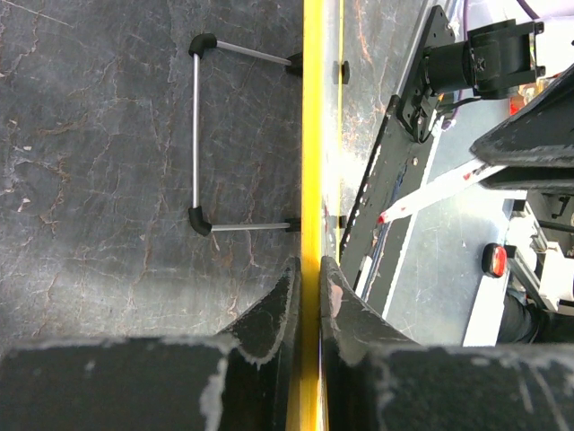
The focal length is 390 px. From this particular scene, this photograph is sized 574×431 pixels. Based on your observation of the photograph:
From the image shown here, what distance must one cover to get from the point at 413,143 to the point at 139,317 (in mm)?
415

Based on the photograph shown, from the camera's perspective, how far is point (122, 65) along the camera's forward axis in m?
0.27

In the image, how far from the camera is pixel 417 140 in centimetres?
53.2

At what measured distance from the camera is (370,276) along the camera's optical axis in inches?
19.08

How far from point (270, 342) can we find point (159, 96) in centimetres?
26.1

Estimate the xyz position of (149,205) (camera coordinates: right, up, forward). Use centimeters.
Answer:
(-10.1, 0.8, 29.3)

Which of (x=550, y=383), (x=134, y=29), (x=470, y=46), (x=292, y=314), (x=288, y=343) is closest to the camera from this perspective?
(x=550, y=383)

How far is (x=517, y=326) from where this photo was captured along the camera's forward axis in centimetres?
92.0

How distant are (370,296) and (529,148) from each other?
0.36 meters

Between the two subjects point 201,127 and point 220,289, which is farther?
point 220,289

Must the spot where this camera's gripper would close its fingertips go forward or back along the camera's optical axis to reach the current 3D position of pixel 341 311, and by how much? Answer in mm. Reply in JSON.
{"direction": "back", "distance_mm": 56}

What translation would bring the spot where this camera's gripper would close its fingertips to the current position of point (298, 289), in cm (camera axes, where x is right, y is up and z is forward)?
(-0.6, -0.2, -3.6)

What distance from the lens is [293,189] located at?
0.39 meters

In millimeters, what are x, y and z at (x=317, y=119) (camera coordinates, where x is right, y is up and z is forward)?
(10, 30, 121)

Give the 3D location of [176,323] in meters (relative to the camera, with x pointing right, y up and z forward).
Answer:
(-0.087, -0.085, 0.313)

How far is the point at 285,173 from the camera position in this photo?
0.38 m

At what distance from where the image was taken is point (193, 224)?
0.32 metres

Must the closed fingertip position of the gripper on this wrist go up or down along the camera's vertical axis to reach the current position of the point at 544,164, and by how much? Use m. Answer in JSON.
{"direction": "up", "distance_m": 0.040}

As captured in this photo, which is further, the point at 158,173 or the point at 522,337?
the point at 522,337

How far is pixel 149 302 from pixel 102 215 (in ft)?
0.24

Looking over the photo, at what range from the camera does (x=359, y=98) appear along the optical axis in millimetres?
451

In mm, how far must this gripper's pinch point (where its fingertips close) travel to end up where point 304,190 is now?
37

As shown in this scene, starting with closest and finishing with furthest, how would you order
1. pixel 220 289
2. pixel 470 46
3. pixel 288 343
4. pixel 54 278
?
pixel 288 343 < pixel 54 278 < pixel 220 289 < pixel 470 46

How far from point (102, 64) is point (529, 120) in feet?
0.84

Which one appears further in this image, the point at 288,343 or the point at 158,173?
the point at 158,173

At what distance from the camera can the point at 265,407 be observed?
56 millimetres

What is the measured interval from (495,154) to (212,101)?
0.23 meters
